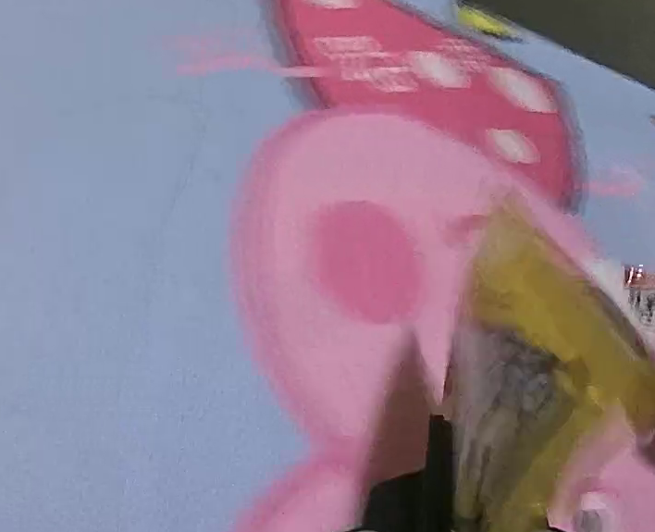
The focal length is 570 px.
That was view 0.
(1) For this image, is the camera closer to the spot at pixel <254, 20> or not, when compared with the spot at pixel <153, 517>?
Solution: Nope
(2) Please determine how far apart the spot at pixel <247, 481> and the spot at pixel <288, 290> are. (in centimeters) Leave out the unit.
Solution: 5.8
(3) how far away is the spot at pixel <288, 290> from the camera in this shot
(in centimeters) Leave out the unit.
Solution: 16.6
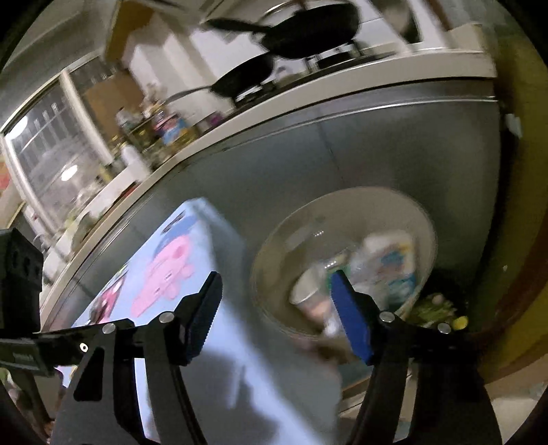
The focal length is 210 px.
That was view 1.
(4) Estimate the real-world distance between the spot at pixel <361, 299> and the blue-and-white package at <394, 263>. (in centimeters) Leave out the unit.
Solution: 13.9
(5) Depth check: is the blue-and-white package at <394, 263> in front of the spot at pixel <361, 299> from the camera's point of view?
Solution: Nope
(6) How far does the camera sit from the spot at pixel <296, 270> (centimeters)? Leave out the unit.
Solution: 30.5
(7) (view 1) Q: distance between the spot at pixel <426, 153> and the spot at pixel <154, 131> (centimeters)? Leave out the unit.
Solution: 143.8
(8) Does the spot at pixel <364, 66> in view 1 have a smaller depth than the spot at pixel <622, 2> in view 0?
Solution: Yep
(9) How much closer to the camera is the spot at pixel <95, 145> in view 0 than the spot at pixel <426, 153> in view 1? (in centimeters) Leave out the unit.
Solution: 12.8
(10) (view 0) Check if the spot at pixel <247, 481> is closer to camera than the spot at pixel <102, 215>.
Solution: Yep
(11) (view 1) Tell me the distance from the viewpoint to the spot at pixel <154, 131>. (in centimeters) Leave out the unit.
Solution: 112.2
